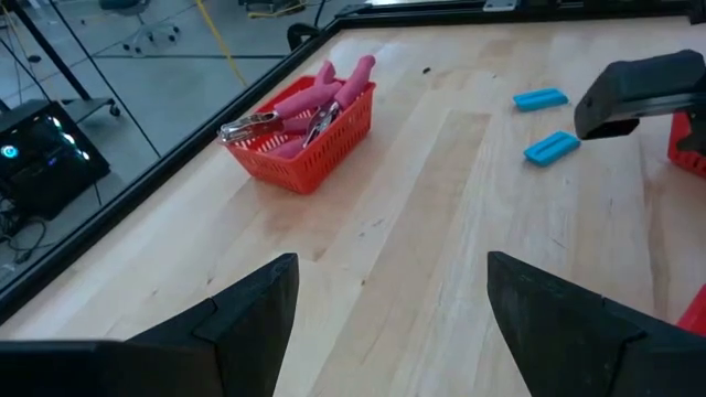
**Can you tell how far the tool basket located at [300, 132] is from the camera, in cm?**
The tool basket located at [300, 132] sits about 39.8cm away.

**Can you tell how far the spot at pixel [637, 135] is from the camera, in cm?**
The spot at pixel [637, 135] sits about 33.7cm away.

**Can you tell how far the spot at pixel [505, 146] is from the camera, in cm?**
The spot at pixel [505, 146] sits about 36.3cm away.

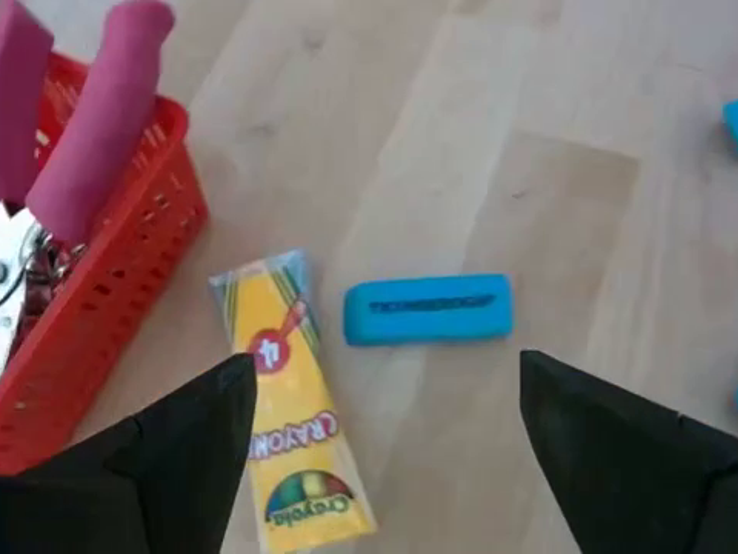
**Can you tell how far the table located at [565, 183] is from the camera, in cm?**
The table located at [565, 183] sits about 18.6cm away.

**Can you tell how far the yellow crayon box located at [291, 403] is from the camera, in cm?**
The yellow crayon box located at [291, 403] sits about 15.0cm away.

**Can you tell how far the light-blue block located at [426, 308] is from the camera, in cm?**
The light-blue block located at [426, 308] sits about 16.7cm away.

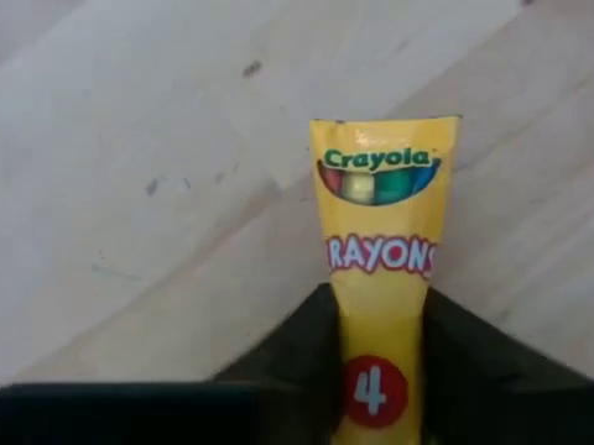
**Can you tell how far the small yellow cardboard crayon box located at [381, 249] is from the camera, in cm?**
The small yellow cardboard crayon box located at [381, 249] sits about 8.1cm away.

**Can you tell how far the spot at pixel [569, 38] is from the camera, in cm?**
The spot at pixel [569, 38] sits about 9.7cm away.

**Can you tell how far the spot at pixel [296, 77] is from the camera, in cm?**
The spot at pixel [296, 77] sits about 11.0cm away.

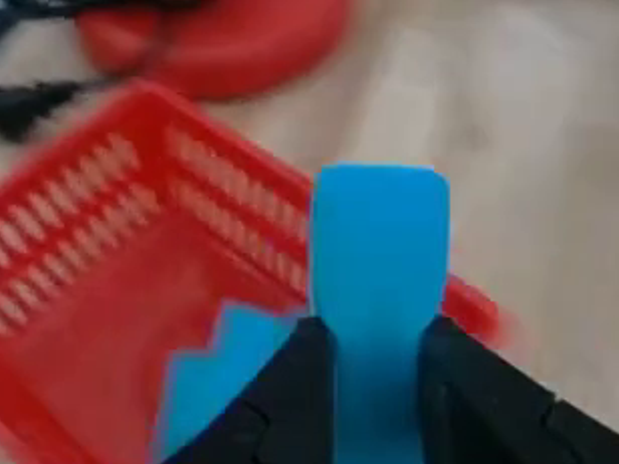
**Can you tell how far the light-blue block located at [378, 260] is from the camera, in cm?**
The light-blue block located at [378, 260] sits about 9.6cm away.

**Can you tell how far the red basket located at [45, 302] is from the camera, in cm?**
The red basket located at [45, 302] sits about 23.8cm away.

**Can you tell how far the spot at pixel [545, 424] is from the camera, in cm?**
The spot at pixel [545, 424] sits about 6.8cm away.

